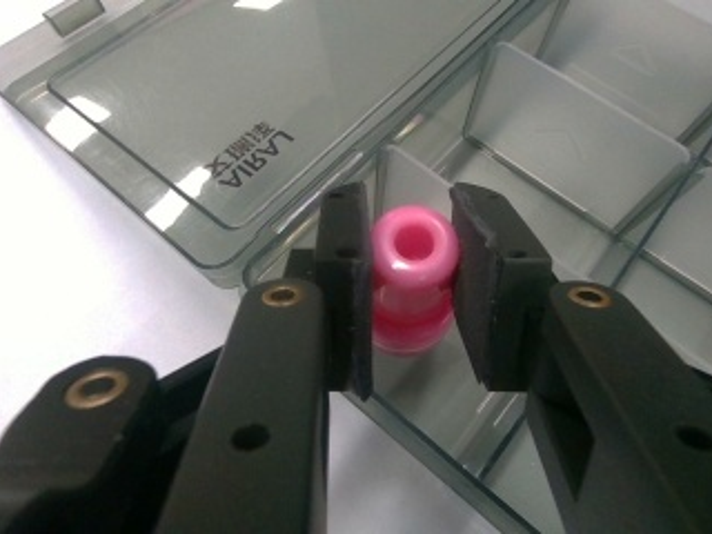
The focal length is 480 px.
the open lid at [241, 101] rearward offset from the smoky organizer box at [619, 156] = 5.0 centimetres
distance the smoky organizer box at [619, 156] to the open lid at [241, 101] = 12.9 centimetres
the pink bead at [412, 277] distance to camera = 10.2 centimetres
